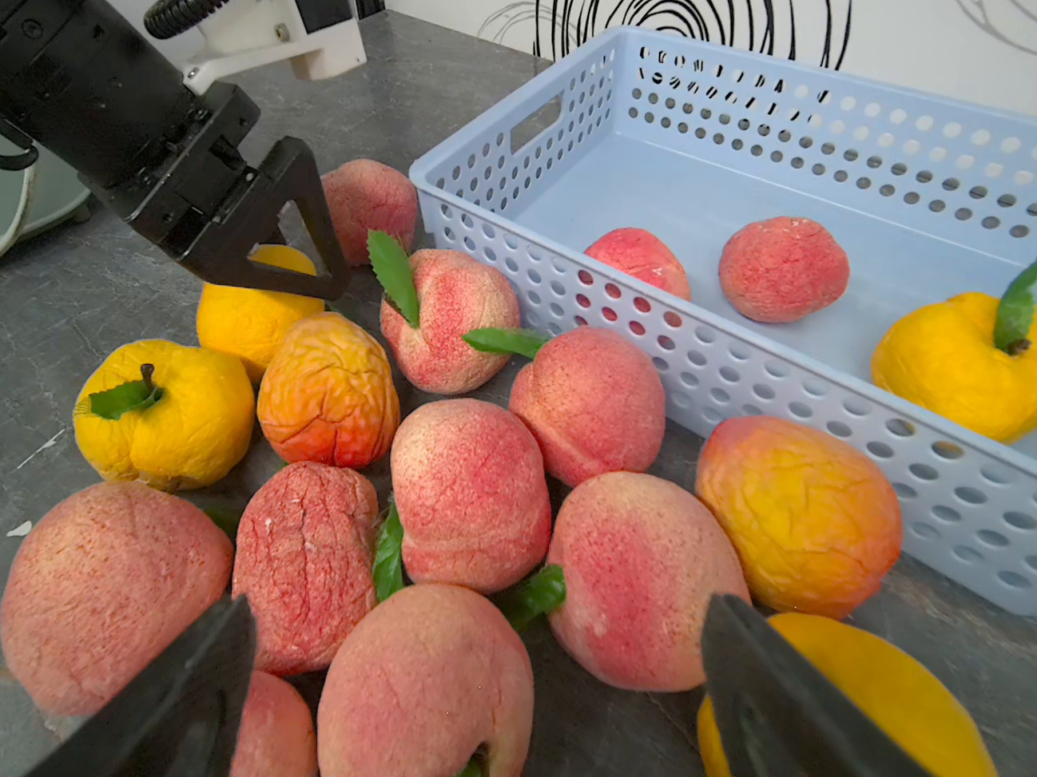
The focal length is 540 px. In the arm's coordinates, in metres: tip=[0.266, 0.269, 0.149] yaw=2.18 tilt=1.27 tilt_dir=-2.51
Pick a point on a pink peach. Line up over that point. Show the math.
Pink peach: at (423, 684)
Spot straight below the gripper: (500, 733)
Offset right in the picture ≈ -0.021 m
Offset up in the picture ≈ 0.008 m
Picture right, in the arm's axes = (cos(yaw), sin(yaw)) = (cos(2.18), sin(2.18)) = (-0.572, 0.820)
Picture up, in the arm's axes = (-sin(yaw), cos(yaw)) = (-0.820, -0.572)
Move = offset right × picture right + offset up × picture up = -0.021 × (-0.572, 0.820) + 0.008 × (-0.820, -0.572) = (0.005, -0.022) m
Target = tip + move = (0.266, 0.269) + (0.005, -0.022) = (0.271, 0.247) m
Distance to move = √(0.005² + (-0.022)²) = 0.023 m
Lined up already (within 0.02 m)? 0.023 ≥ 0.02, so no
